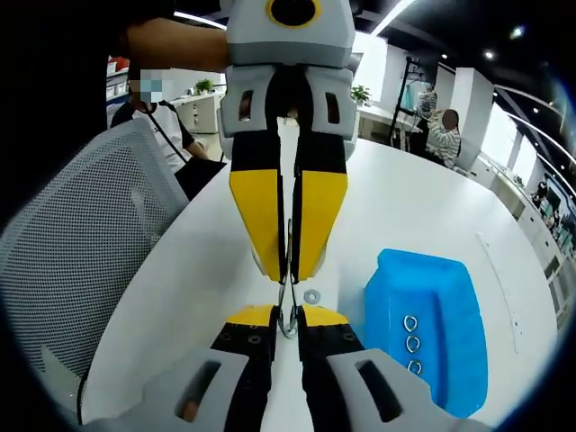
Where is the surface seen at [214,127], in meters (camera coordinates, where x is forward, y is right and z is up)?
(2.868, -1.304, 1.624)

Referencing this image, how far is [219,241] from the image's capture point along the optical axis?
0.214m

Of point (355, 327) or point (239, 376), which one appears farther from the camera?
point (355, 327)

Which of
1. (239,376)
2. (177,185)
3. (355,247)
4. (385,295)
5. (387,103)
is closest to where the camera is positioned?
(239,376)

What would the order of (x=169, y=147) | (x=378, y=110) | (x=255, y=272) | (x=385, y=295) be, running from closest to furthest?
(x=385, y=295), (x=255, y=272), (x=169, y=147), (x=378, y=110)

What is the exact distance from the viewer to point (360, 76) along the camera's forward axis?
2.940 meters

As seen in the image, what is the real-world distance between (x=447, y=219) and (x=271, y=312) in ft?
1.311

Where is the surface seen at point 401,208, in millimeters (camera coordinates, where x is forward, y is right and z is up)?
(303, 205, 22)

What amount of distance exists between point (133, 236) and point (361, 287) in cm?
28.6

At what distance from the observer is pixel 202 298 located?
0.158 meters

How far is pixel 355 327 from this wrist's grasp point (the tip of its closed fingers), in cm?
7.1

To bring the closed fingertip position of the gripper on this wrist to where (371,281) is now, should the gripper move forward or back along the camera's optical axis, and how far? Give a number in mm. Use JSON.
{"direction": "forward", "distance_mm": 39}

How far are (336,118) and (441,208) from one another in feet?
1.302

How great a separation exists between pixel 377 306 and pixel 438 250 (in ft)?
0.617

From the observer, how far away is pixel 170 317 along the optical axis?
0.445ft

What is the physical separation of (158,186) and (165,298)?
159 mm

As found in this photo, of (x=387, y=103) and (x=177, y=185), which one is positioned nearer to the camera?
(x=177, y=185)

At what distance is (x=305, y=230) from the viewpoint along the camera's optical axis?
0.252ft

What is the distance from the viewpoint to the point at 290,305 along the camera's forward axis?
0.164 metres

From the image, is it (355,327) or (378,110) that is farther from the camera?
(378,110)

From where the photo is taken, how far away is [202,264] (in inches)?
7.38

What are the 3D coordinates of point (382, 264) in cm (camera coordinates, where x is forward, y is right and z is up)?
(14.4, 7.8, -3.7)

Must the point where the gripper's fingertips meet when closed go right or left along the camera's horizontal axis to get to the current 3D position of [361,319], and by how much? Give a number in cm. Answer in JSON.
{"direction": "right", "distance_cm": 6.5}

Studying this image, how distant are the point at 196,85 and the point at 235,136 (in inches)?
157.21

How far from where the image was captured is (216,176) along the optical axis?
32.7cm

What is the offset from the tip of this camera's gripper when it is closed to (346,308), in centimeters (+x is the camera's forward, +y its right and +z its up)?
(3.9, 5.1, -2.3)

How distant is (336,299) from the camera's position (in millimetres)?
171
